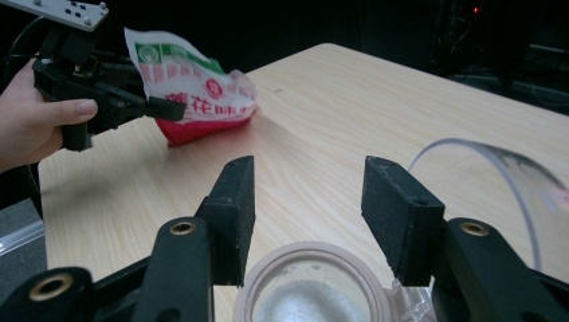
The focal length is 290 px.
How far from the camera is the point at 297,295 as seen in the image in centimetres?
17.7

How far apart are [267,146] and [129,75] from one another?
0.621 ft

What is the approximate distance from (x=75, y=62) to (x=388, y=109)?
1.283ft

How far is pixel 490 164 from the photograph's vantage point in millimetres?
333

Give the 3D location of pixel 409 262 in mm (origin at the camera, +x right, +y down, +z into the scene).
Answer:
(32, 26, 74)

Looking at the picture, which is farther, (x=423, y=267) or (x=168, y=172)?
(x=168, y=172)

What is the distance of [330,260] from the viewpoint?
0.169 metres

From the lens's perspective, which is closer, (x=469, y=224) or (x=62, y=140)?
(x=469, y=224)

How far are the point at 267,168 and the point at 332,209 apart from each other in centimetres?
10.3

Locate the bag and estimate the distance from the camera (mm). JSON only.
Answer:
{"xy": [195, 94], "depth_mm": 337}

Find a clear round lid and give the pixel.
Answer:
[490,176]

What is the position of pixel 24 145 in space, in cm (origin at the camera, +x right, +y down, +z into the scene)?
(-25.3, -1.5, 28.3)

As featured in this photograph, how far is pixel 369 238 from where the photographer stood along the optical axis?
27.8 cm

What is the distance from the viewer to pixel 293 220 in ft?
0.997

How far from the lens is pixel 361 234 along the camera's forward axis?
0.282 m

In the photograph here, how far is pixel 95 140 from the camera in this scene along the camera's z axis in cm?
46.5

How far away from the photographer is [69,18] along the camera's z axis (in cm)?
24.5

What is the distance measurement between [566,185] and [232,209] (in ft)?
1.259
